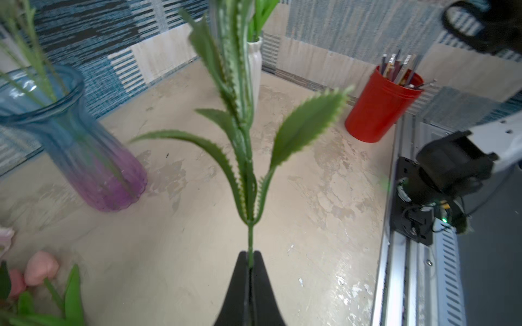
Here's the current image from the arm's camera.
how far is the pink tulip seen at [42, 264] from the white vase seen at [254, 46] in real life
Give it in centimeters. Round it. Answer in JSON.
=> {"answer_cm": 51}
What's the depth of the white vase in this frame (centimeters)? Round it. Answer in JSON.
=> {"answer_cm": 40}
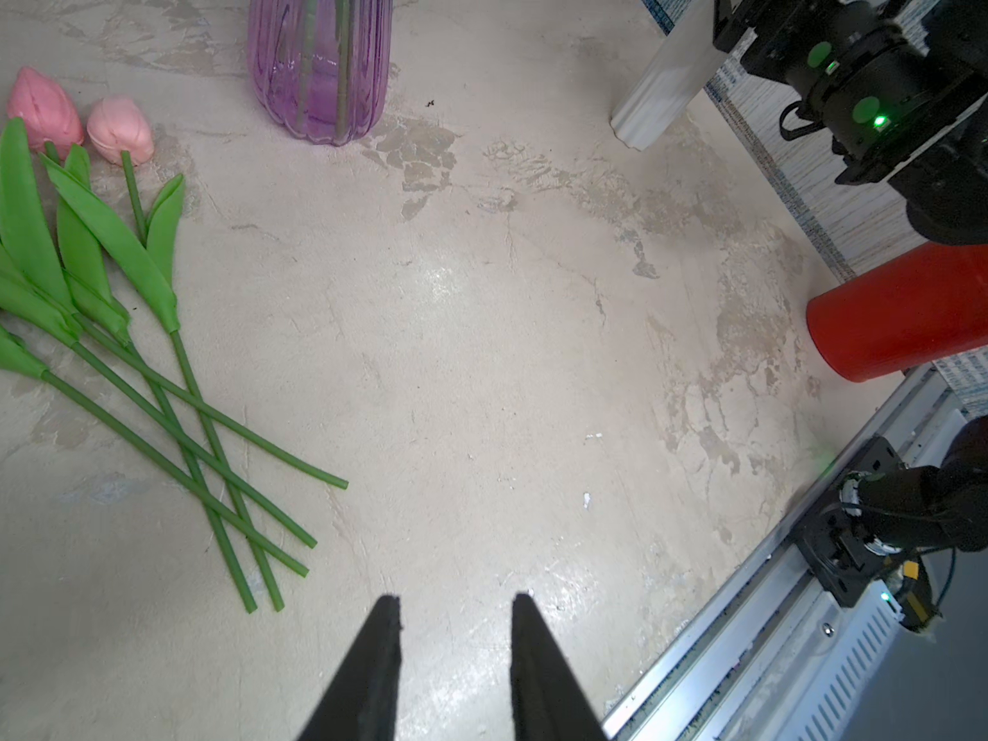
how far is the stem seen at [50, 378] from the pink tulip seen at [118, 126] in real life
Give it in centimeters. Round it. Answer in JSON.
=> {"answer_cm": 16}
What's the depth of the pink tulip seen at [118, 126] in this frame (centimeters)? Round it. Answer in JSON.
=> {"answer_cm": 28}
